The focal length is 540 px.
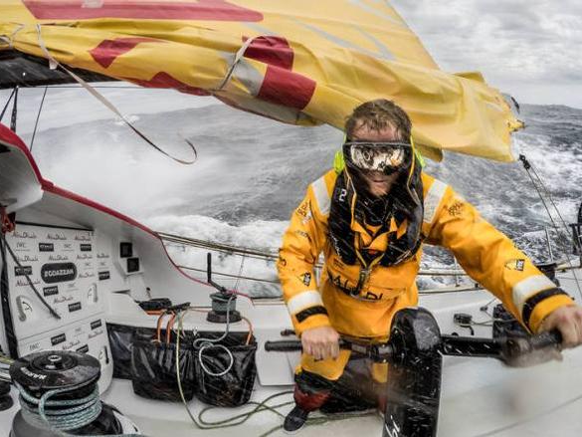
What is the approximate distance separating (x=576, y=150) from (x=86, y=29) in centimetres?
962

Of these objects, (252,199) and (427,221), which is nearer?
(427,221)

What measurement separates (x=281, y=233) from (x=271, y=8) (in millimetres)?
4826

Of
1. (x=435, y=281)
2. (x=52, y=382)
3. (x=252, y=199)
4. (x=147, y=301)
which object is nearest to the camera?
(x=52, y=382)

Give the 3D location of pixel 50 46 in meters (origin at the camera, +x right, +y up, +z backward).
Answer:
(-0.96, 0.68, -2.14)

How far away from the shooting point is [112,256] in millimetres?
3108

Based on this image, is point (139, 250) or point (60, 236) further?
point (139, 250)

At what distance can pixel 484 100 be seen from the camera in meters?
2.60

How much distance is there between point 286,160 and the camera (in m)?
9.15

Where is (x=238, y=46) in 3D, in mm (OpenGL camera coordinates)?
(-208, 680, -2124)

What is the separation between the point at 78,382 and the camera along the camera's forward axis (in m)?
1.33

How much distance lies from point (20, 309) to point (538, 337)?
79.6 inches

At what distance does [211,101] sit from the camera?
278cm

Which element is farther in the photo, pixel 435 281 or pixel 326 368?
pixel 435 281

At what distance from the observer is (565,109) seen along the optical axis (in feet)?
57.0

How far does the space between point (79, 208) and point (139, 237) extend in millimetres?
643

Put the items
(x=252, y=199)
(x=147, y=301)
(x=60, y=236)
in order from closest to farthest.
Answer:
(x=60, y=236) < (x=147, y=301) < (x=252, y=199)

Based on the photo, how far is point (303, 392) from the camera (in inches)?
87.4

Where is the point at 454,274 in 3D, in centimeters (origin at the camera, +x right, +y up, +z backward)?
(118, -40, -389)

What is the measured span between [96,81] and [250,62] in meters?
0.71

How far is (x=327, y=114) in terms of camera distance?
2.20 metres

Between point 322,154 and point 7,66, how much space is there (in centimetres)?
705

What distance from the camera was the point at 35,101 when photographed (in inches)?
121
